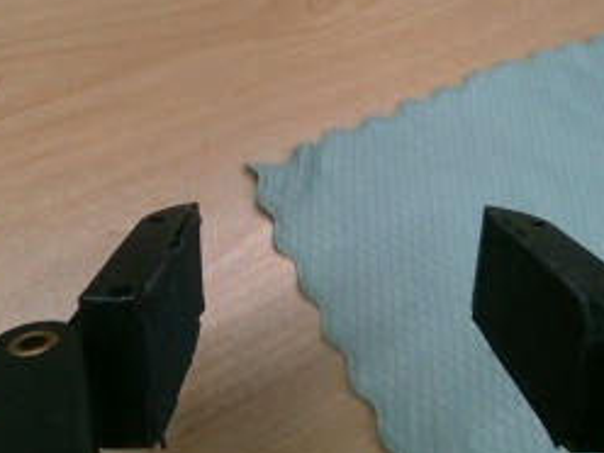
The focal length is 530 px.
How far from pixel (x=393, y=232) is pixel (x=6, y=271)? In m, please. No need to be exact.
0.10 m
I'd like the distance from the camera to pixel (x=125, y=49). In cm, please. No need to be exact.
16 cm
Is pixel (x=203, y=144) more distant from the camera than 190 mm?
no
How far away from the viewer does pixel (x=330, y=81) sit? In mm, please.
165 mm
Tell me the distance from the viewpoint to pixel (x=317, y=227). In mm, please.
142 mm
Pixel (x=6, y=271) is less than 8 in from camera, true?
yes
